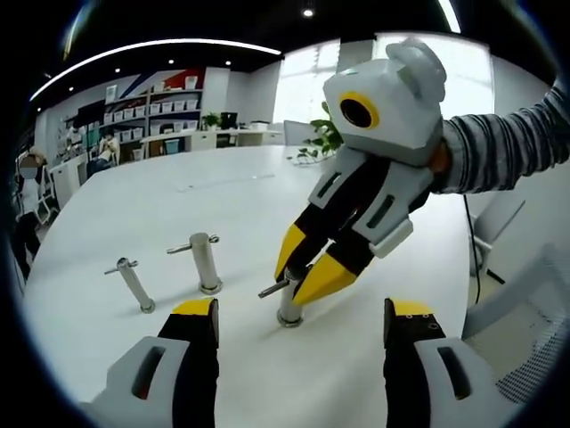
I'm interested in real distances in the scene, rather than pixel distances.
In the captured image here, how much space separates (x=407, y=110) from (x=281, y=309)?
174 mm

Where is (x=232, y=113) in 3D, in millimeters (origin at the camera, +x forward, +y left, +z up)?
(3208, 1279, 2093)

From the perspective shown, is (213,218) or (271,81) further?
(271,81)

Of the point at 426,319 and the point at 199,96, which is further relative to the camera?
the point at 199,96

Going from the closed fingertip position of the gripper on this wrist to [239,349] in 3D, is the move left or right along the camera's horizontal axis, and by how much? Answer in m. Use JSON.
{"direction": "left", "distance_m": 0.053}

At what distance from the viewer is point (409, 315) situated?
78mm

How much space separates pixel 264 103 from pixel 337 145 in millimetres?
4456

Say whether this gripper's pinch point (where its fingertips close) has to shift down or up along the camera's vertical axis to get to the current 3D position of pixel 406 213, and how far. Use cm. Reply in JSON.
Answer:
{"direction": "up", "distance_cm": 6.2}

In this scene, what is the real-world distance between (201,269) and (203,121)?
3565mm

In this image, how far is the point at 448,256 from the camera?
11.25 inches

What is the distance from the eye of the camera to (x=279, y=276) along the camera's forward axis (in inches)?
5.65

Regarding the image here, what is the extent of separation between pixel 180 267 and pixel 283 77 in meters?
4.67

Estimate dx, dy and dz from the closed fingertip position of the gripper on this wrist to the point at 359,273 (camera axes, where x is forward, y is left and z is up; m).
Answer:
(0.000, -0.037, 0.023)

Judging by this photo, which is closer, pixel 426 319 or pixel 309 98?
pixel 426 319

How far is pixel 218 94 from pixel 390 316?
227.26 inches

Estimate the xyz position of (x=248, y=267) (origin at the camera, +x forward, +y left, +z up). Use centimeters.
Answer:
(22.2, 5.9, -5.9)

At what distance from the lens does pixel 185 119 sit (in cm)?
379.4

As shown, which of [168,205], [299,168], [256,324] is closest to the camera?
[256,324]

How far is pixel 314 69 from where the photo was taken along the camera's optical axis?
9.238 ft

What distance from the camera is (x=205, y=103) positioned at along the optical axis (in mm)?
3966

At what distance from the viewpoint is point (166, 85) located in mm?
3077

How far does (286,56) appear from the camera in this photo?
10.660 feet

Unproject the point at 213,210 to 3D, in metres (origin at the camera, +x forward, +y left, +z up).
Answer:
(0.334, 0.158, 0.015)

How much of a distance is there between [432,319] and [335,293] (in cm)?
13.8

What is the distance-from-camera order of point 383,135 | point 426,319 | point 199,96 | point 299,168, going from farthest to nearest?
point 199,96 > point 299,168 > point 383,135 > point 426,319

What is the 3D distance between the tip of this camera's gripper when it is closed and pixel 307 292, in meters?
0.01

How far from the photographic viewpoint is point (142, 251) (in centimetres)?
20.3
